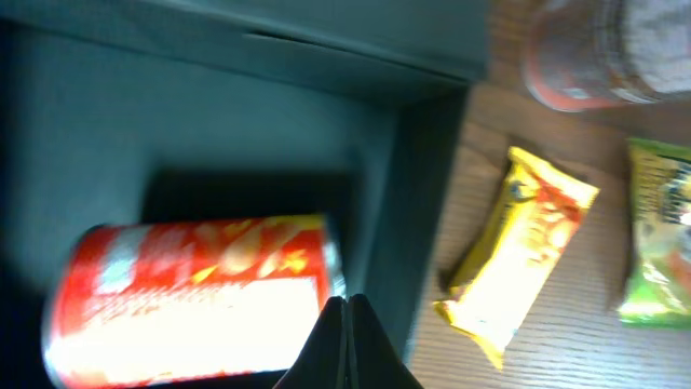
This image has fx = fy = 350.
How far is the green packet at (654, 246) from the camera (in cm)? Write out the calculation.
Physical span ≈ 12.1 cm
Edge pixels: (654, 142), (654, 326)
Span in pixels = 326 - 142 = 184 px
Distance = focal length · physical span / span in pixels = 350 · 12.1 / 184 = 23.0 cm
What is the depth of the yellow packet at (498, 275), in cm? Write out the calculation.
Physical span ≈ 10.9 cm
Edge pixels: (467, 336), (554, 169)
Span in pixels = √((554 - 467)² + (336 - 169)²) = 188 px
Distance = focal length · physical span / span in pixels = 350 · 10.9 / 188 = 20.3 cm
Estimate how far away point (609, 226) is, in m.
0.23
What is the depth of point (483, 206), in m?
0.21
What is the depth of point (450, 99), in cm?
13.6
